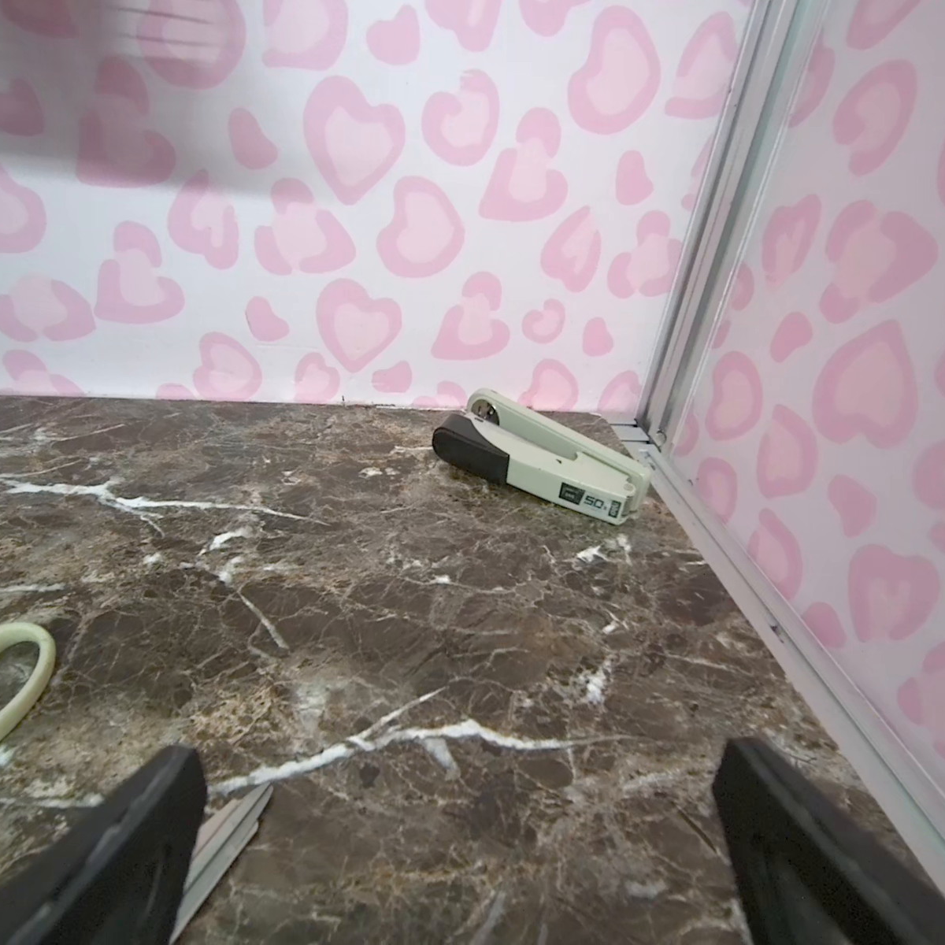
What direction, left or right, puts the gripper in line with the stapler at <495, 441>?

The stapler at <495, 441> is positioned to the gripper's right.

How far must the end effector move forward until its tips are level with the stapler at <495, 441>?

The stapler at <495, 441> lies ahead of the gripper tips, along the gripper axis, by 28.3 centimeters.

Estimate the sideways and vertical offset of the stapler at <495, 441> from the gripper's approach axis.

Aligning the claw with the stapler at <495, 441> in the gripper's own frame takes 2.9 centimeters right and 6.1 centimeters down.

